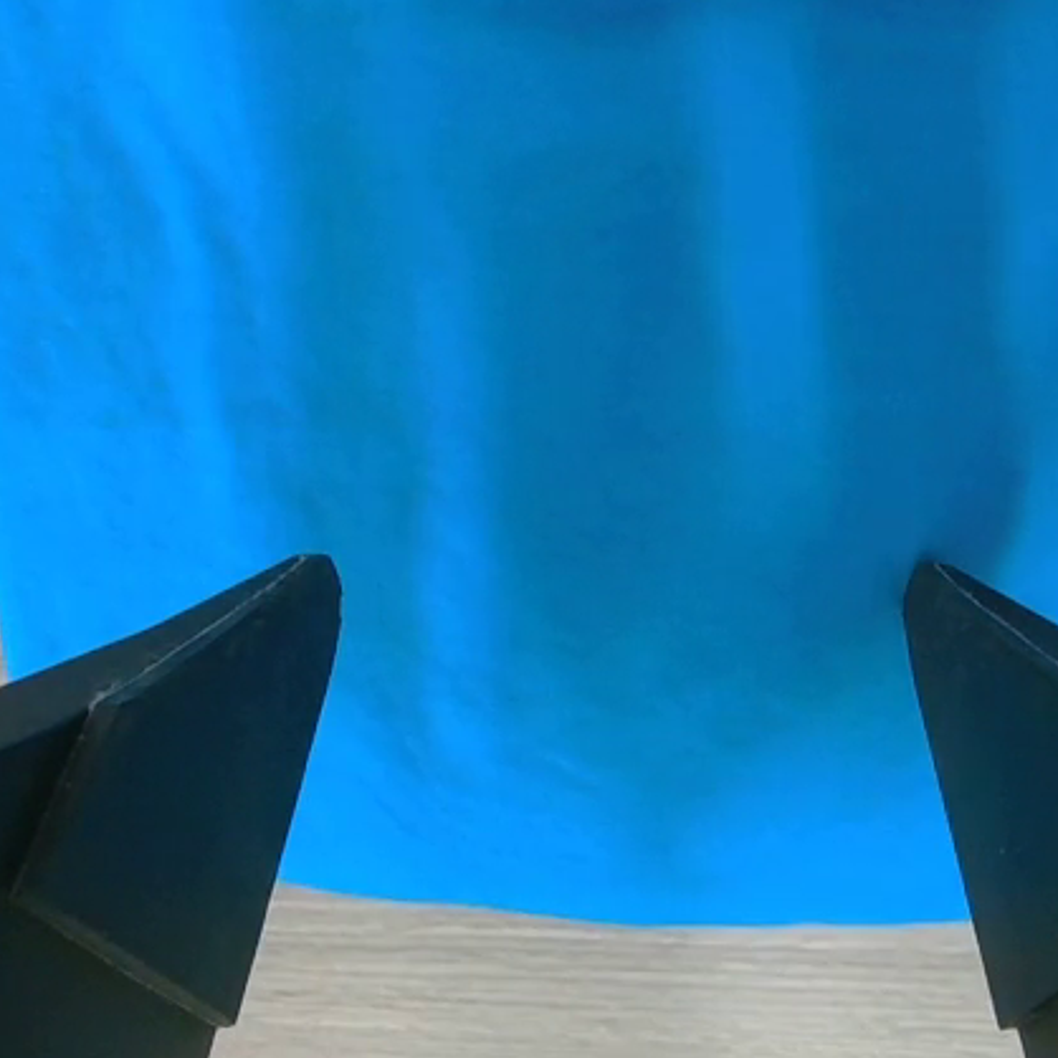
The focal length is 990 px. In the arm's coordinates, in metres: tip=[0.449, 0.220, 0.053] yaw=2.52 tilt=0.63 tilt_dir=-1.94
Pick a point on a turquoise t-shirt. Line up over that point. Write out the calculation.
Turquoise t-shirt: pixel (634, 254)
Spot straight below the gripper: (627, 565)
Offset right in the picture ≈ 0.001 m
Offset up in the picture ≈ 0.049 m
Picture right, in the arm's axes = (cos(yaw), sin(yaw)) = (cos(2.52), sin(2.52)) = (-0.813, 0.582)
Picture up, in the arm's axes = (-sin(yaw), cos(yaw)) = (-0.582, -0.813)
Move = offset right × picture right + offset up × picture up = 0.001 × (-0.813, 0.582) + 0.049 × (-0.582, -0.813) = (-0.029, -0.039) m
Goal = tip + move = (0.449, 0.220) + (-0.029, -0.039) = (0.420, 0.181) m
Distance to move = √((-0.029)² + (-0.039)²) = 0.049 m
Lined up already (within 0.02 m)? 0.049 ≥ 0.02, so no
